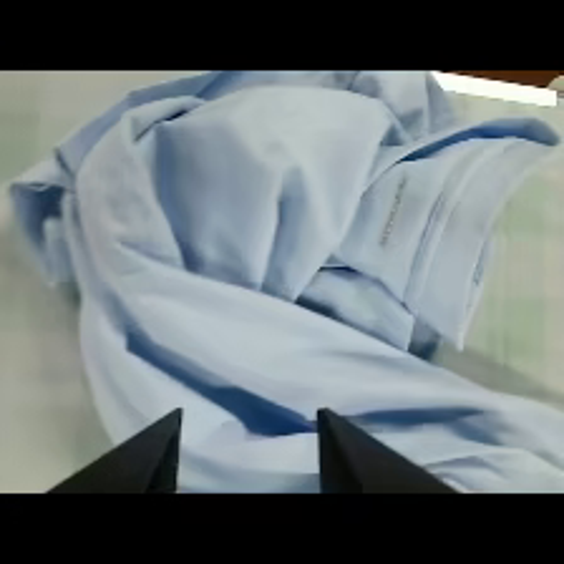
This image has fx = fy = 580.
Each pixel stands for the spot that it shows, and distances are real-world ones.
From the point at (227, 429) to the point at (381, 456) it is 11.1cm.
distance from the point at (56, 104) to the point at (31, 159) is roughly 3.5cm
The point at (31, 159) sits 31.2cm from the camera.
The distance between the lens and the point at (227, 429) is 25.3cm.
